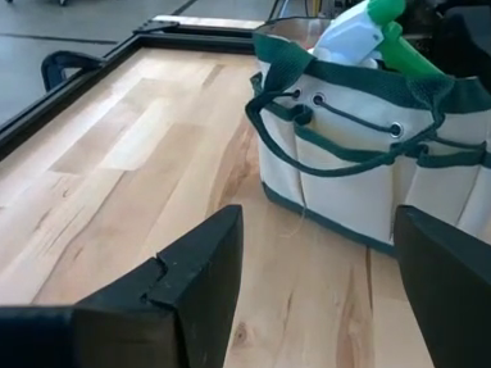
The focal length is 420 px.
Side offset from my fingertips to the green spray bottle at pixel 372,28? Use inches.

About 1.5 inches to the right, I think.

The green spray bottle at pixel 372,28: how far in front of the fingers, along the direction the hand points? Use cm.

Approximately 13.9 centimetres.

